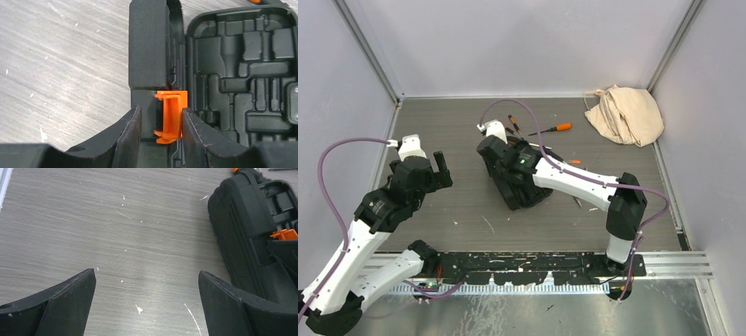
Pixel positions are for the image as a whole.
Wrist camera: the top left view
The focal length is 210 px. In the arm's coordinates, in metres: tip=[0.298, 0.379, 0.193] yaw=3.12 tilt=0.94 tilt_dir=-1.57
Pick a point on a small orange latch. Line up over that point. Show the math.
Small orange latch: at (171, 103)
Going straight down, the gripper lands at: (160, 111)
Offset right in the image ≈ 0.008 m
Offset up in the image ≈ 0.006 m
Image right, in the arm's axes = (cos(yaw), sin(yaw)) = (cos(3.12), sin(3.12)) = (-1.000, 0.022)
Image up, in the arm's axes = (-sin(yaw), cos(yaw)) = (-0.022, -1.000)
Move = offset right × image right + offset up × image up = 0.008 × (-1.000, 0.022) + 0.006 × (-0.022, -1.000) = (-0.008, -0.006) m
Goal = tip + move = (0.298, 0.379) + (-0.008, -0.006) = (0.290, 0.373) m
Distance to move = √((-0.008)² + (-0.006)²) = 0.010 m
Lined up before the move (within 0.02 m)? 0.010 < 0.02, so yes
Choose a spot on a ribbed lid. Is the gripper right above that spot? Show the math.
Ribbed lid: at (151, 32)
Going straight down, the gripper lands at: (160, 111)
Offset right in the image ≈ -0.007 m
Offset up in the image ≈ 0.059 m
Image right, in the arm's axes = (cos(yaw), sin(yaw)) = (cos(3.12), sin(3.12)) = (-1.000, 0.022)
Image up, in the arm's axes = (-sin(yaw), cos(yaw)) = (-0.022, -1.000)
Move = offset right × image right + offset up × image up = -0.007 × (-1.000, 0.022) + 0.059 × (-0.022, -1.000) = (0.006, -0.059) m
Goal = tip + move = (0.298, 0.379) + (0.006, -0.059) = (0.304, 0.320) m
Distance to move = √(0.006² + (-0.059)²) = 0.059 m
Lined up (within 0.02 m)? 0.059 ≥ 0.02, so no
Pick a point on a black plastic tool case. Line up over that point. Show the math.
Black plastic tool case: at (245, 79)
Going straight down, the gripper lands at: (160, 111)
Offset right in the image ≈ 0.107 m
Offset up in the image ≈ 0.035 m
Image right, in the arm's axes = (cos(yaw), sin(yaw)) = (cos(3.12), sin(3.12)) = (-1.000, 0.022)
Image up, in the arm's axes = (-sin(yaw), cos(yaw)) = (-0.022, -1.000)
Move = offset right × image right + offset up × image up = 0.107 × (-1.000, 0.022) + 0.035 × (-0.022, -1.000) = (-0.108, -0.033) m
Goal = tip + move = (0.298, 0.379) + (-0.108, -0.033) = (0.190, 0.346) m
Distance to move = √((-0.108)² + (-0.033)²) = 0.113 m
Lined up before the move (within 0.02 m)? 0.113 ≥ 0.02, so no
